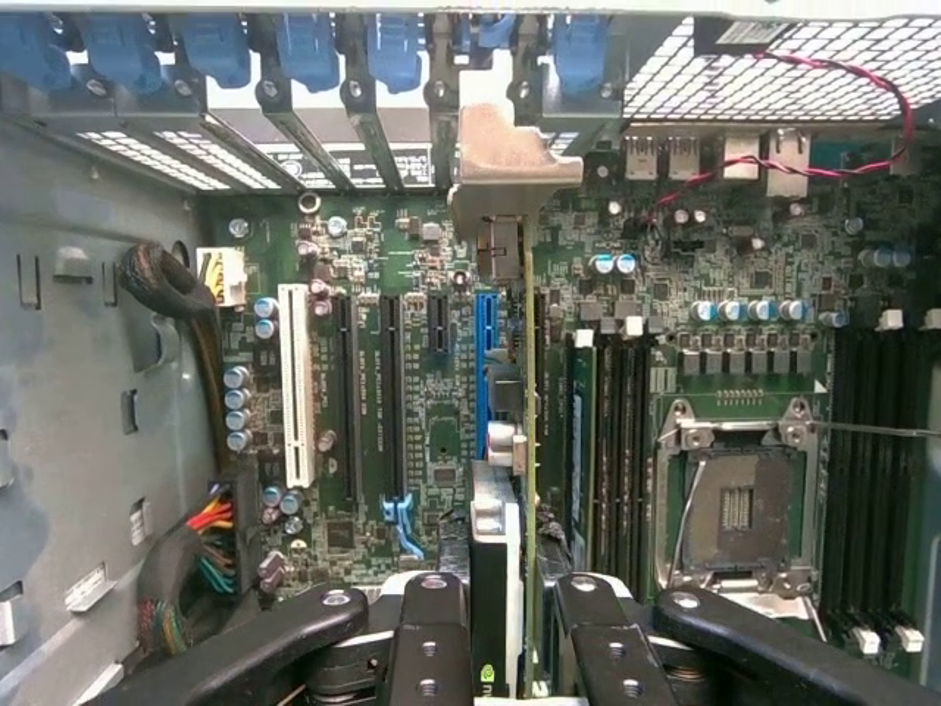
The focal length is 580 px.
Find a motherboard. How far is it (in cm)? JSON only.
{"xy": [697, 322], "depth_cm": 25.7}
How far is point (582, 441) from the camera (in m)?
0.240
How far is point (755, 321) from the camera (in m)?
0.258
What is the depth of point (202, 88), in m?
0.137
